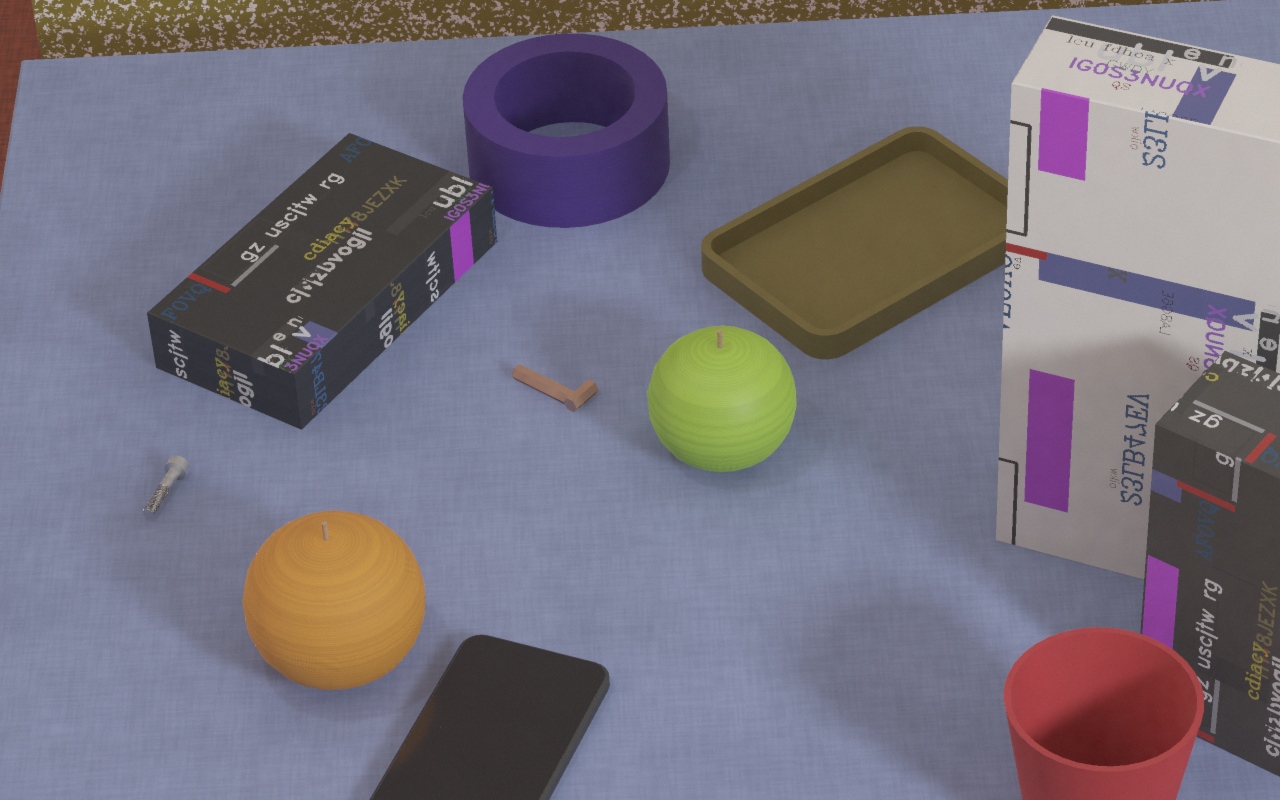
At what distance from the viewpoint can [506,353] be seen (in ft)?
6.21

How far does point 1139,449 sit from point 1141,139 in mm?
177

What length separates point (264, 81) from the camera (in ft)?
6.81

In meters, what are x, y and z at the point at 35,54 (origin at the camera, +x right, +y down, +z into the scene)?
(-0.584, -0.334, 3.570)

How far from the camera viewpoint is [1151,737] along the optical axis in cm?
162.6

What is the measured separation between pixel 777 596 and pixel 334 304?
285mm

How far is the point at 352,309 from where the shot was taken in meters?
1.86

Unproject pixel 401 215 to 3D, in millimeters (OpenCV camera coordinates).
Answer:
(-124, -96, 1919)

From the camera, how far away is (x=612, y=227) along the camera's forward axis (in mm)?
1967

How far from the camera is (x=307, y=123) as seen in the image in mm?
2046

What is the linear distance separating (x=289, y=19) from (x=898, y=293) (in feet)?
1.67

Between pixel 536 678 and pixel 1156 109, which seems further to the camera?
pixel 536 678

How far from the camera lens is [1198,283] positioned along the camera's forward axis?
1.62 meters

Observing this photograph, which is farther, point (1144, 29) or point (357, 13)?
point (357, 13)

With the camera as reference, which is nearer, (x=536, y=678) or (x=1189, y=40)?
(x=536, y=678)

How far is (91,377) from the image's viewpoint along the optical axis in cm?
189.1

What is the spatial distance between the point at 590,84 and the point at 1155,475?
534mm
